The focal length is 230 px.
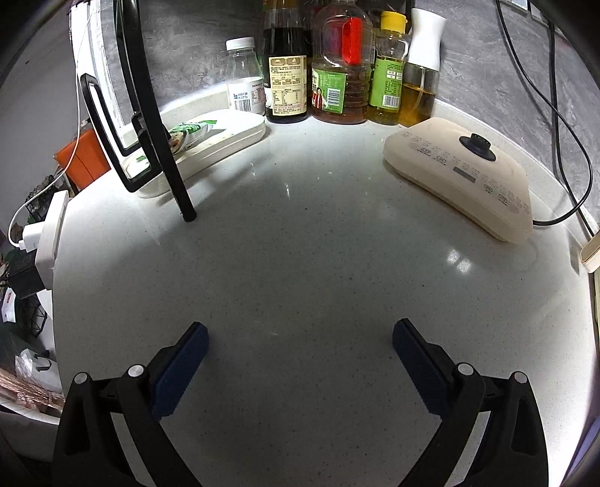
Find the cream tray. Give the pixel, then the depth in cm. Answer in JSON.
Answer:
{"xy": [240, 141], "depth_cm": 22.6}

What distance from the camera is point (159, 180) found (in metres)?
0.180

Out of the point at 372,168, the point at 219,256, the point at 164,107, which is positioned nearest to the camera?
the point at 219,256

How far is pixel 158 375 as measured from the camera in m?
0.064

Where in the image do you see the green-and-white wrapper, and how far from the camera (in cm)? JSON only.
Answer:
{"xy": [191, 132], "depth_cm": 21.1}

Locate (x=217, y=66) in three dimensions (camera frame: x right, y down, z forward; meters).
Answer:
(-0.127, -0.292, 0.248)

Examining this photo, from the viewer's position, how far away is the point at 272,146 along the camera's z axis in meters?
0.237

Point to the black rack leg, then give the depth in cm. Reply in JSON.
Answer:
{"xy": [169, 169], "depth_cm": 12.9}

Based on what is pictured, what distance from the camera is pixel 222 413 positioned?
0.292ft

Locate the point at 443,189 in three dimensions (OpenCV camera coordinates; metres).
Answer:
(0.122, -0.057, 0.163)

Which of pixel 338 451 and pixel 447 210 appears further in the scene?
pixel 447 210

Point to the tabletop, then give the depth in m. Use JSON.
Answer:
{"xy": [300, 255], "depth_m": 0.145}

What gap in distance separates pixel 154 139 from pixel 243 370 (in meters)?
0.143

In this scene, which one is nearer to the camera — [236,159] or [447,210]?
[447,210]

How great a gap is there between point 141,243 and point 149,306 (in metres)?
0.061

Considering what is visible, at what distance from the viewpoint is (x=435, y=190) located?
0.558ft

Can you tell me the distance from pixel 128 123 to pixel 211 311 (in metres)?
0.312

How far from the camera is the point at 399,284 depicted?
0.430ft

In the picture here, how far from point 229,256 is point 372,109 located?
29.8 cm

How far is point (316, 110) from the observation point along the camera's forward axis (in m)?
0.278

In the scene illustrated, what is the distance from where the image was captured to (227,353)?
0.108 meters
